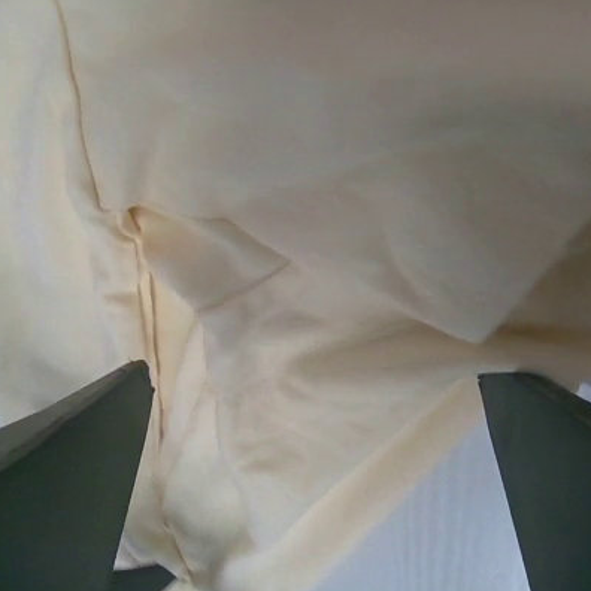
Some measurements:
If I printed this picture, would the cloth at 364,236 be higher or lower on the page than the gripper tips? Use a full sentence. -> The cloth at 364,236 is higher in the picture.
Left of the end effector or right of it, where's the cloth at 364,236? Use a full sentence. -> With respect to the fingers, the cloth at 364,236 is located on the right.
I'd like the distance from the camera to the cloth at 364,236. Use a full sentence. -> By my estimate, the cloth at 364,236 is 13.9 centimeters from the camera.
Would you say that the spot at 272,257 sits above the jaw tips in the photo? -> Yes.
